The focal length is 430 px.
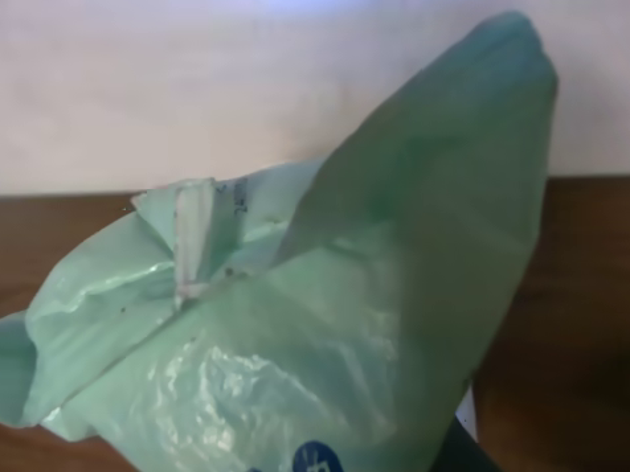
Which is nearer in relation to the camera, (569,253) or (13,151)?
(569,253)

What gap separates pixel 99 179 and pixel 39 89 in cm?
8.1

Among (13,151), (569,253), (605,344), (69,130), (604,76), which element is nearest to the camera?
(604,76)

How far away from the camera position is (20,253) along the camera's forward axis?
1.004 feet

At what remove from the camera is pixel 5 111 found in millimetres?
242

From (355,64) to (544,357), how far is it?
0.163 m

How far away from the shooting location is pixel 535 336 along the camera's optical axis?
0.206 m

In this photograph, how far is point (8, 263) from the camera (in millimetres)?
304

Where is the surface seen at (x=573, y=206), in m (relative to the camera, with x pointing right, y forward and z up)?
(0.142, 0.229, 0.016)

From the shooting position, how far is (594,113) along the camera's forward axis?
193mm

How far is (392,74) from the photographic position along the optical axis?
0.612ft

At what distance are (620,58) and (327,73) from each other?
12.0cm

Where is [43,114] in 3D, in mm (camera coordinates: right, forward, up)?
(-149, 241, 67)

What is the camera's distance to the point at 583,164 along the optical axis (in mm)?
227

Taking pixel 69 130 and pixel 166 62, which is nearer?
pixel 166 62

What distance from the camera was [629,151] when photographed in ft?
0.701

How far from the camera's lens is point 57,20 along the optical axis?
18.2cm

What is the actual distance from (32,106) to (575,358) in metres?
0.306

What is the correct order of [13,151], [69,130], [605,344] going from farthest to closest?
[13,151] > [69,130] > [605,344]

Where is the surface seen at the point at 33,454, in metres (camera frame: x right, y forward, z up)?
(-0.154, 0.240, -0.120)

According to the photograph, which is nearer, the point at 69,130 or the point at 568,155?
the point at 568,155

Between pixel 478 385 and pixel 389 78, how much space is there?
0.150 meters

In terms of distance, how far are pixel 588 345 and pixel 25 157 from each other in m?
0.344
